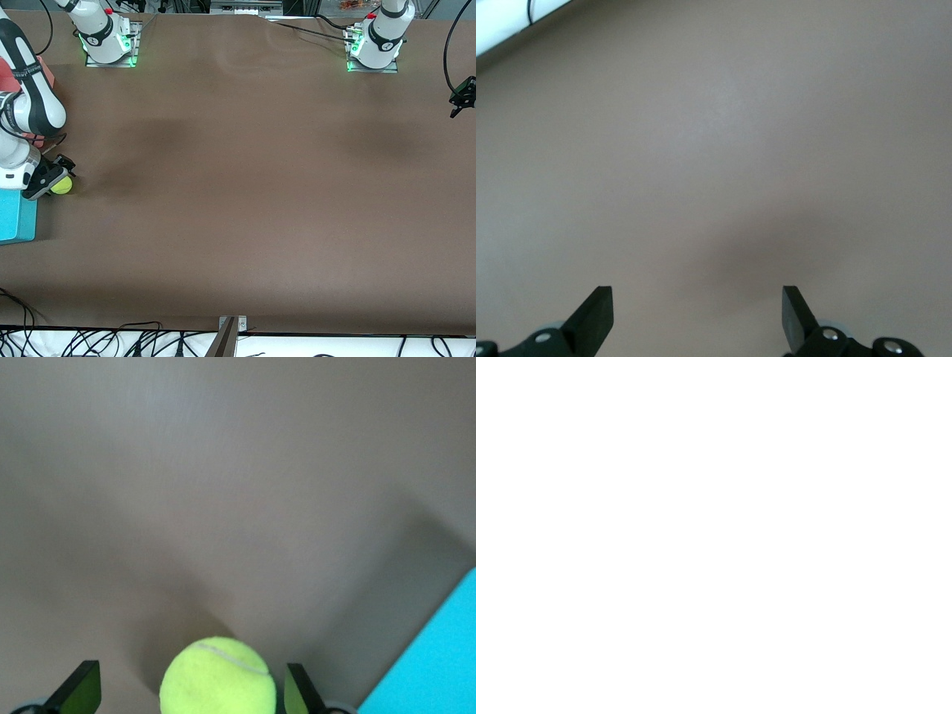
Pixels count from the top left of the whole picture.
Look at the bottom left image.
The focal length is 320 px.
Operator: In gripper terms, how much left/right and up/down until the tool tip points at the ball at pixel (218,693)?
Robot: 12 mm right / 6 mm down
